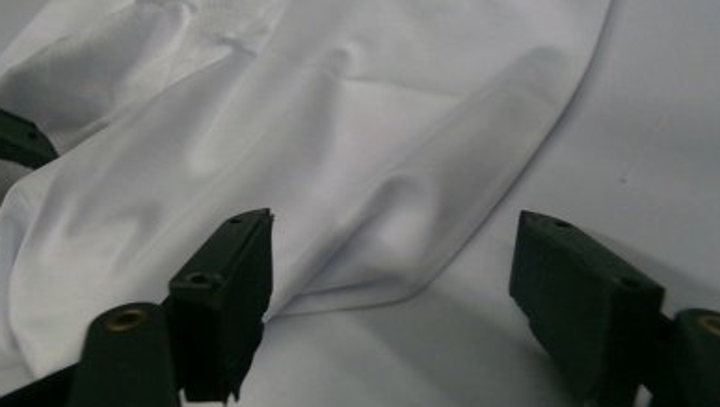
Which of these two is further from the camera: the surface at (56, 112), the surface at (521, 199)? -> The surface at (56, 112).
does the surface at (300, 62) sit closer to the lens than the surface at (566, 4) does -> Nope.
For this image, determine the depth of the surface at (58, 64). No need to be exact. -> 8 inches.
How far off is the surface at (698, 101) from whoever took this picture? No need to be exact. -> 4 inches.
